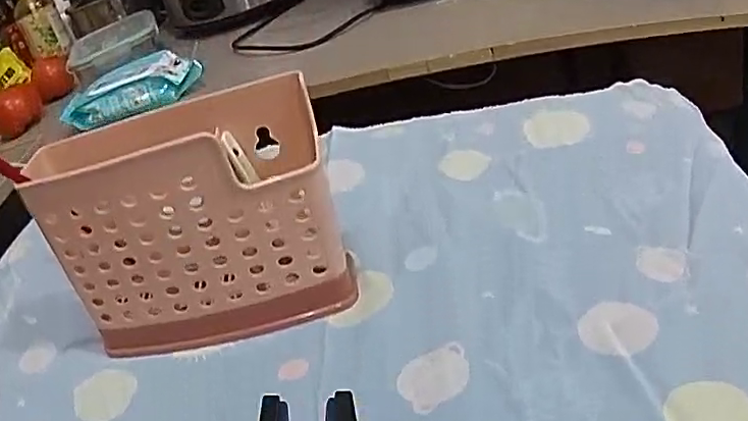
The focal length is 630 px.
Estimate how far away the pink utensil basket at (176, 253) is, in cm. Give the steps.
Real size ~ 15.9 cm
Opposite edges: (155, 111), (215, 343)
Size in pixels = sqrt((215 - 155)**2 + (343 - 111)**2) = 240 px
Distance = focal length * real size / size in pixels = 630 * 15.9 / 240 = 41.7 cm
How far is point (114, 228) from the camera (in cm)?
37.4
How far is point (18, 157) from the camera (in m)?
0.717
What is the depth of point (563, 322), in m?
0.347
